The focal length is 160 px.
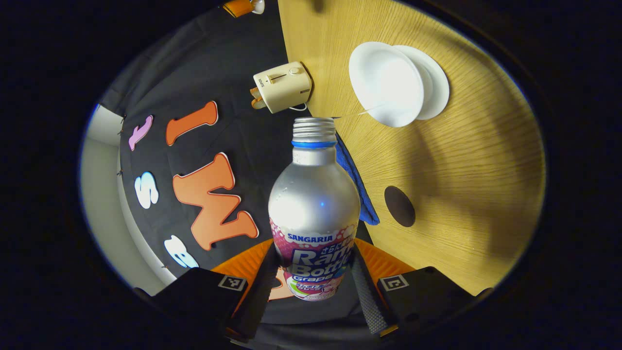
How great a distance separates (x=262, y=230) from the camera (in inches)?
20.38

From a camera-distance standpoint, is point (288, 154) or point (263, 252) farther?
point (288, 154)

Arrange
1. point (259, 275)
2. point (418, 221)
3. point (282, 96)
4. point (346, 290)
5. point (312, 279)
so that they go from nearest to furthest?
point (259, 275)
point (312, 279)
point (418, 221)
point (282, 96)
point (346, 290)

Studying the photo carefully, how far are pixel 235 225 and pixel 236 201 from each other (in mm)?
105

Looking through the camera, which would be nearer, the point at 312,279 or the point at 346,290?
the point at 312,279

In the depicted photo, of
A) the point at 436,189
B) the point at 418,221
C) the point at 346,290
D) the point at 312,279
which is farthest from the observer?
the point at 346,290

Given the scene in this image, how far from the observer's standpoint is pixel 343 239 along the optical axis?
0.091 metres

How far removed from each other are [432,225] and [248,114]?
0.667 meters

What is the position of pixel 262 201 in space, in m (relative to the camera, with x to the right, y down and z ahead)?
(-0.171, 0.096, 0.527)

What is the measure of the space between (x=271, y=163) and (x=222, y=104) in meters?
0.348

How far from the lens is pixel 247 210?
20.43 inches

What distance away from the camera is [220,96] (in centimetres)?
45.9

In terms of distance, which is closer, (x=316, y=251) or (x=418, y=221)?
(x=316, y=251)

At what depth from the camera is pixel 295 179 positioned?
9.0 cm

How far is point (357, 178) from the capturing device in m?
0.403

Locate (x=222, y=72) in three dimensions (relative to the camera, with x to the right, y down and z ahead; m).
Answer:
(-0.347, -0.475, 0.402)

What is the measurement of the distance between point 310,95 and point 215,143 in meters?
0.432

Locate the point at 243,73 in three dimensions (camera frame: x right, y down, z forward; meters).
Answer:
(-0.259, -0.463, 0.430)

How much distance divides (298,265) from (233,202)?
0.502 m

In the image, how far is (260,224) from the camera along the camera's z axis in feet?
1.700

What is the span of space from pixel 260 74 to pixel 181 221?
753mm

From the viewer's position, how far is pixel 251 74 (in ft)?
1.455

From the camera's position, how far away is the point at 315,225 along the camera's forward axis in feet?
0.269
